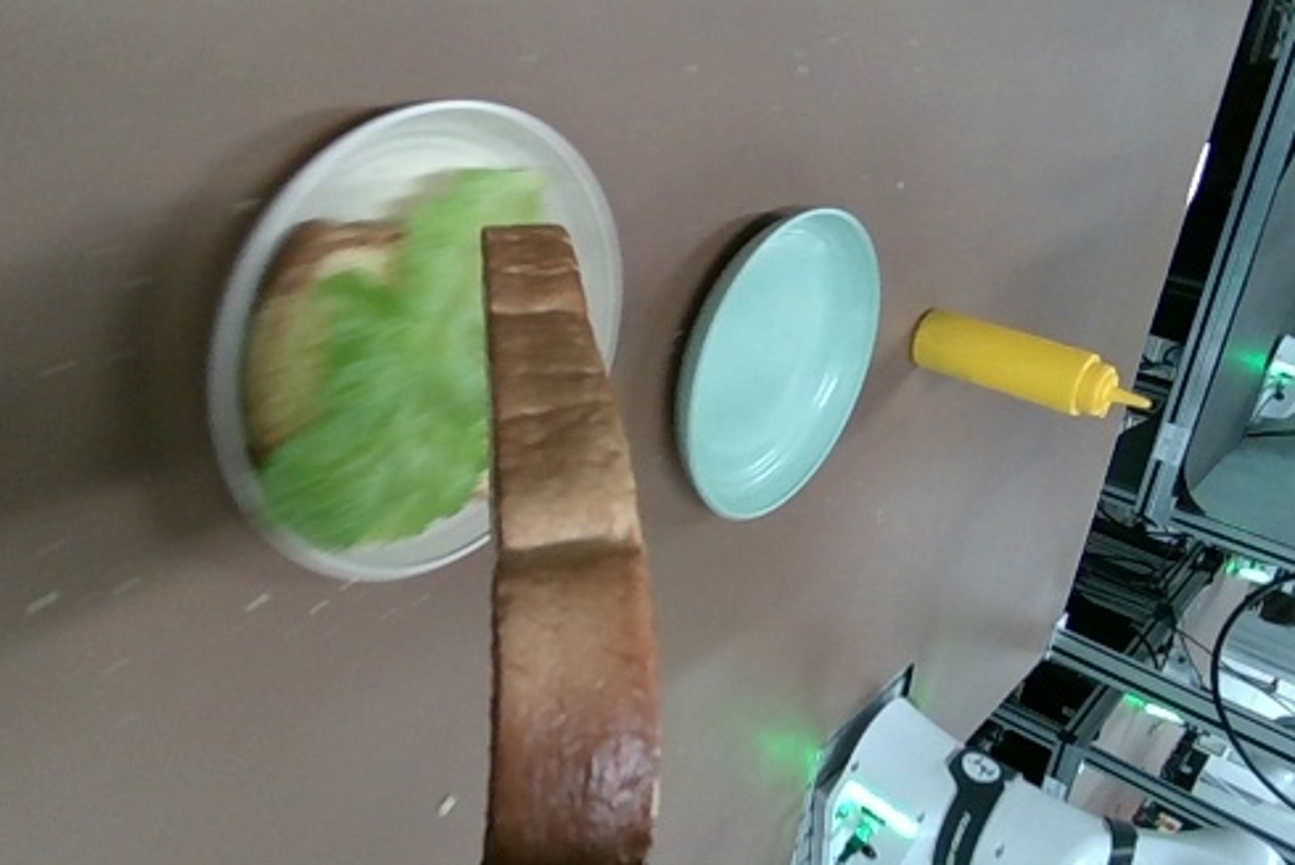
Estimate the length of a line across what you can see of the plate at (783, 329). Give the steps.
Real size ≈ 19.9 cm
Edges: (724, 516), (826, 210)
Size in pixels = √((826 - 724)² + (516 - 210)²) = 323 px
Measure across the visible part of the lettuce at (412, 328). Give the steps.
Real size ≈ 15.4 cm
Edges: (352, 544), (457, 172)
Size in pixels = √((457 - 352)² + (544 - 172)²) = 387 px
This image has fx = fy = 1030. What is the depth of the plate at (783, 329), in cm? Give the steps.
Depth = focal length · real size / size in pixels = 1030 · 19.9 / 323 = 63.5 cm
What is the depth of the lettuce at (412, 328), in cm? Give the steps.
Depth = focal length · real size / size in pixels = 1030 · 15.4 / 387 = 41.0 cm
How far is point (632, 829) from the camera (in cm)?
10.8
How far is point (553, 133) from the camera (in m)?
0.432
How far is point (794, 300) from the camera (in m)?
0.651
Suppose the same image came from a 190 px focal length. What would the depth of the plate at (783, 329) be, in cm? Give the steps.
Depth = focal length · real size / size in pixels = 190 · 19.9 / 323 = 11.7 cm
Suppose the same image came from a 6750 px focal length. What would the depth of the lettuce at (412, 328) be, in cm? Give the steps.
Depth = focal length · real size / size in pixels = 6750 · 15.4 / 387 = 268.6 cm
